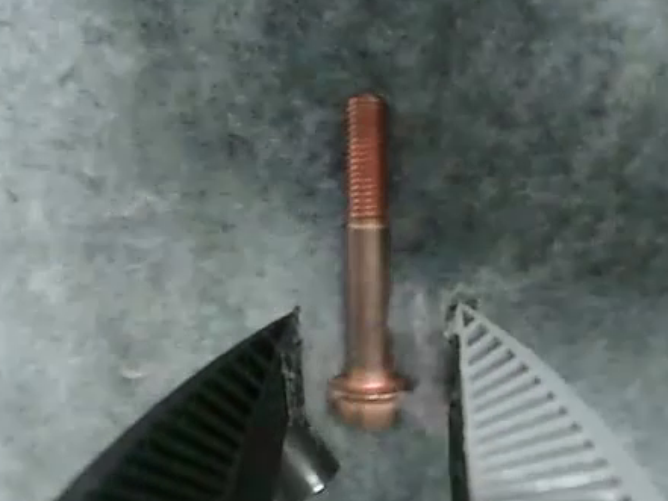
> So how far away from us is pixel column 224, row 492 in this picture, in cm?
Approximately 9.1 centimetres
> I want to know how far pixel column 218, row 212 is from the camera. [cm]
Approximately 18.3 centimetres
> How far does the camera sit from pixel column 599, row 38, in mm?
Approximately 145 millimetres
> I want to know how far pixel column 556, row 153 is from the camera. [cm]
Approximately 15.1 centimetres
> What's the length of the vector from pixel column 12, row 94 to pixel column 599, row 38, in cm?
Approximately 16.2 centimetres
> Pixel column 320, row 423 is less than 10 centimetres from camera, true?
No
